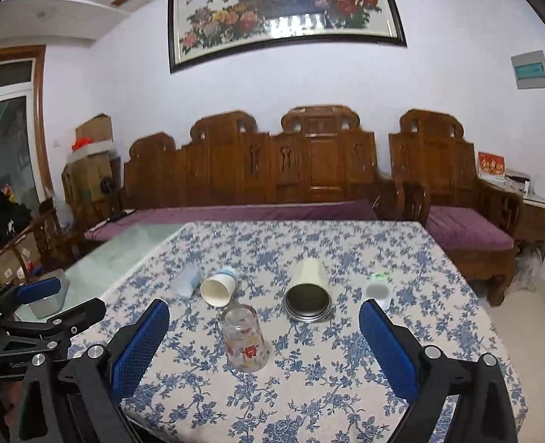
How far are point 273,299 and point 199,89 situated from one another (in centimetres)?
170.8

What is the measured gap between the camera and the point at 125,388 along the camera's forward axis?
58 mm

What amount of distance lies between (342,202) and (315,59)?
1.015 m

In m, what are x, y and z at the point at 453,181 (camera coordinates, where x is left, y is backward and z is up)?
(-1.250, -1.255, 0.298)

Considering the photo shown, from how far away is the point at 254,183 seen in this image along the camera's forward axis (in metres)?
1.610

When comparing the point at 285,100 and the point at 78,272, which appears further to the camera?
the point at 285,100

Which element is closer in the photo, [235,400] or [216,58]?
[235,400]

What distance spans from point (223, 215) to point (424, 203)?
1.125m

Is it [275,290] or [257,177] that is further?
[257,177]

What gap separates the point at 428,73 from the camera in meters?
1.141

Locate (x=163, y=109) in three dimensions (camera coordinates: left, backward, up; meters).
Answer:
(0.906, -1.680, 0.967)

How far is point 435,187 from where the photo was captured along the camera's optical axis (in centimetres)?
130.4

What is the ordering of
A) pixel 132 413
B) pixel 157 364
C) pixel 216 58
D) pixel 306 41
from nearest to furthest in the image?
pixel 132 413, pixel 157 364, pixel 306 41, pixel 216 58

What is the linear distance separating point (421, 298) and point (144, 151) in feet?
7.099

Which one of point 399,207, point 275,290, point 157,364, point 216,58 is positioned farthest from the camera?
point 216,58

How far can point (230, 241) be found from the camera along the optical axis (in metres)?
0.806

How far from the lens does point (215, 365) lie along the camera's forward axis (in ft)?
1.097

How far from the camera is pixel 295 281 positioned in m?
0.417

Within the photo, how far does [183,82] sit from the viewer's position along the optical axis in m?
1.566

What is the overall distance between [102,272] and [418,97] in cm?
200.2

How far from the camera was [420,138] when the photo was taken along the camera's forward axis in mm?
1288

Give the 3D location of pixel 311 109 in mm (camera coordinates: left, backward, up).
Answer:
(-264, -1441, 757)

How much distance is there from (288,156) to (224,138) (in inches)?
19.35
